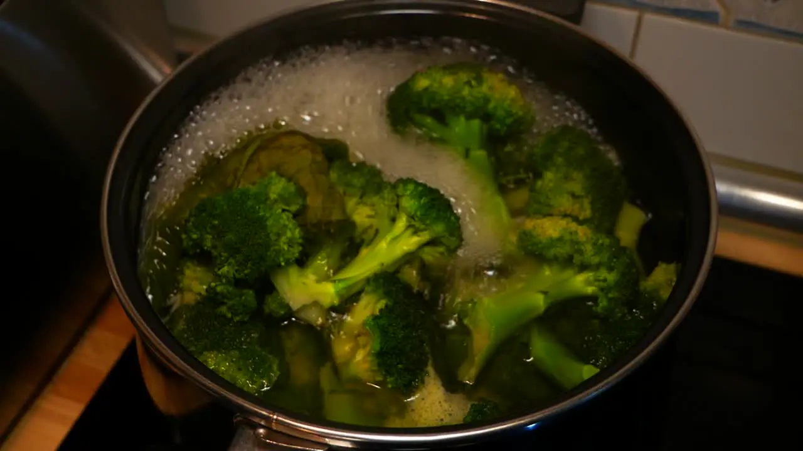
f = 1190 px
- Depth reading at the broccoli stem seen at (498, 323)?
A: 19.1cm
B: 164.8cm
C: 39.2cm
D: 80.4cm
- C
- Find the true width of the broccoli stem seen at (498, 323). Report lengths in centimetres.
- 1.6cm
- Guess how far the floating broccoli floret seen at (464, 119) is from the lens.
A: 141.1cm
B: 44.1cm
C: 78.8cm
- B
- Estimate the distance that separates the broccoli seen at (371, 257) and the floating broccoli floret seen at (464, 119).
A: 7.2cm
B: 1.9cm
C: 3.7cm
- A
- What is the maximum extent of the broccoli seen at (371, 257)?
A: 7.2cm
B: 17.6cm
C: 27.5cm
D: 11.2cm
- A
